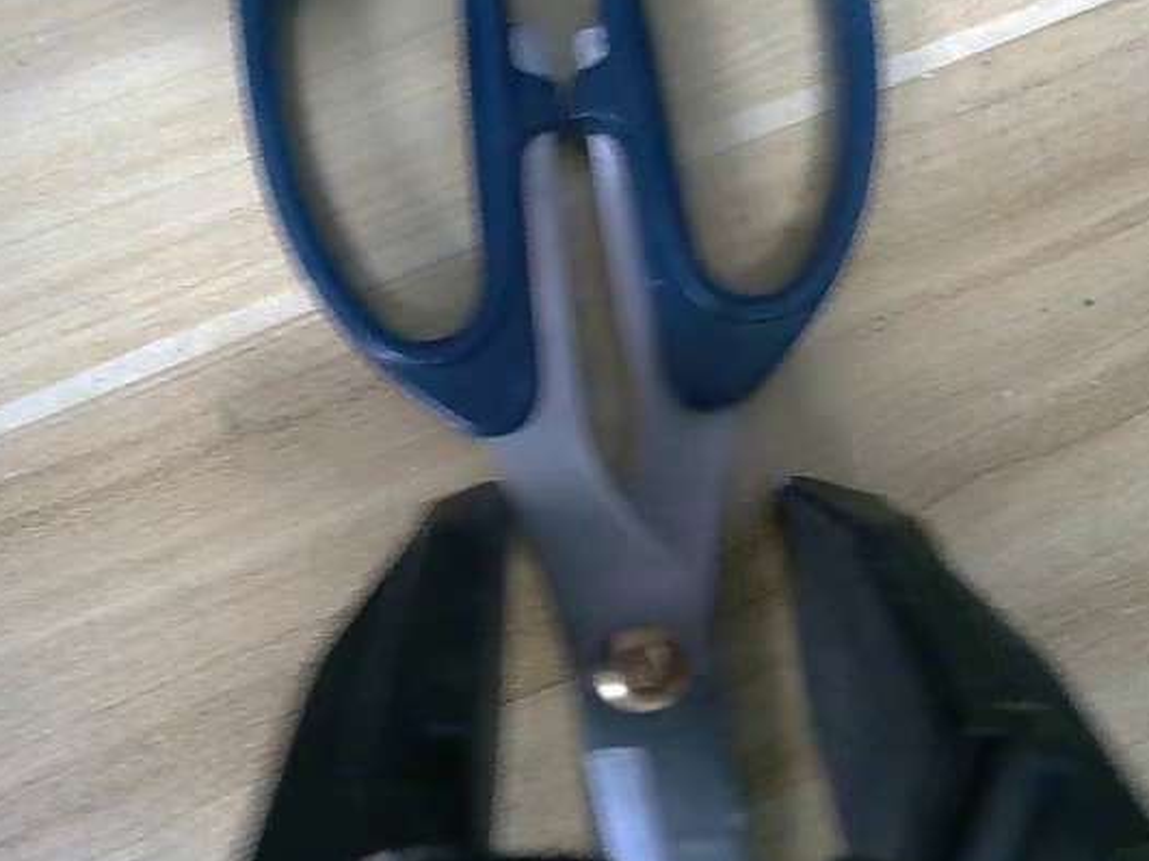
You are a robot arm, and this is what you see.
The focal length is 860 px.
Operator: How much is the width of the pivot?
Robot: ~1.1 cm.
